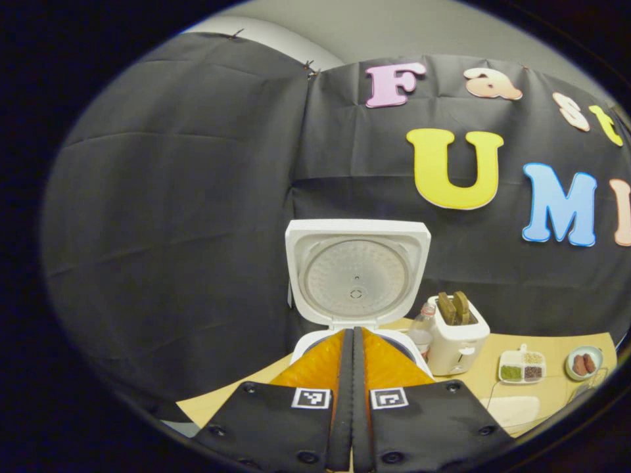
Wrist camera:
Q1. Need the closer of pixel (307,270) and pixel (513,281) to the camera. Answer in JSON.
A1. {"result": "pixel (307,270)"}

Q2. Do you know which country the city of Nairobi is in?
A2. Kenya

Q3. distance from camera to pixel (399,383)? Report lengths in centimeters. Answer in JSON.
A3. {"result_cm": 7.1}

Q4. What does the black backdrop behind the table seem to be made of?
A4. It seems to be made of fabric.

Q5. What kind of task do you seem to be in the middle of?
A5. Some kind of food preparation

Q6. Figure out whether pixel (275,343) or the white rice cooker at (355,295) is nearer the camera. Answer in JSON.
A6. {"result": "white rice cooker at (355,295)"}

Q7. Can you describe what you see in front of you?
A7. I see my gripper in front of an open white appliance on a table, with a toaster holding bread, small dishes of food, and colorful letters on a black cloth backdrop.

